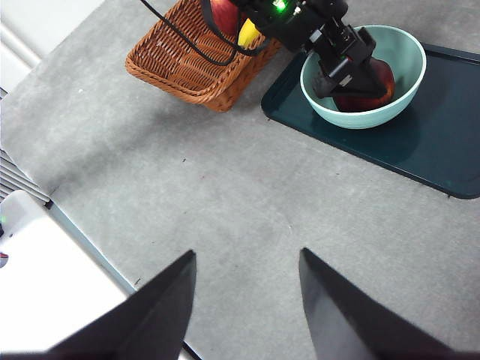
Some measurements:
### Imagine someone sliding the dark tray at 429,144 over to the dark red fruit at 347,104. Right or left, in the image?
Left

### If the gripper wants to line up with the teal bowl at 399,49, which way should it move laterally?
Right

### Considering only the vertical axis of the image, is the teal bowl at 399,49 down or up from the dark tray at 429,144?
Up

